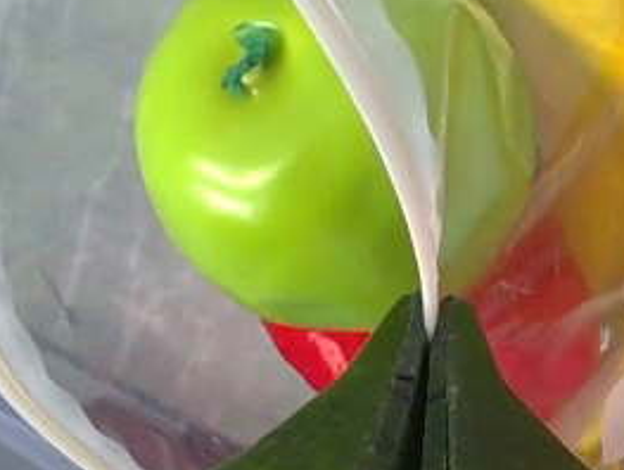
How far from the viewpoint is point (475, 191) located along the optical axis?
148 millimetres

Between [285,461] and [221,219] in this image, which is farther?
[221,219]

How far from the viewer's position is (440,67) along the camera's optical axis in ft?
0.477

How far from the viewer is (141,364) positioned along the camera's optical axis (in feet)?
1.899

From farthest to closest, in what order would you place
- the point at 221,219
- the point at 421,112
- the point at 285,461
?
the point at 221,219 → the point at 421,112 → the point at 285,461

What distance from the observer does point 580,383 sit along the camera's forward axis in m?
0.187

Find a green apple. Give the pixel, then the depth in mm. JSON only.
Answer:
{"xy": [295, 174], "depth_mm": 156}

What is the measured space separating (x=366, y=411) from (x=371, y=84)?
2.19 inches

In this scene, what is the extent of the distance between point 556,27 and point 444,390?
0.089 metres

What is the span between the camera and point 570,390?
18.7 cm

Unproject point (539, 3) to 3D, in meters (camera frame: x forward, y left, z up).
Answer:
(0.162, -0.041, 0.042)

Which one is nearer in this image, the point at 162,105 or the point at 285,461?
the point at 285,461

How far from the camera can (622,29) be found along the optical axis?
0.538 feet

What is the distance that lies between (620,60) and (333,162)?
5.8 cm

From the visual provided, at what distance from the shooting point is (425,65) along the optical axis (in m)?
0.144

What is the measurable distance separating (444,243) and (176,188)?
0.164 ft

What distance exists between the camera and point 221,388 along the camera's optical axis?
53.3cm

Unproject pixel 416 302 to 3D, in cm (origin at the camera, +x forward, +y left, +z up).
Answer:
(13.9, -1.6, -1.0)
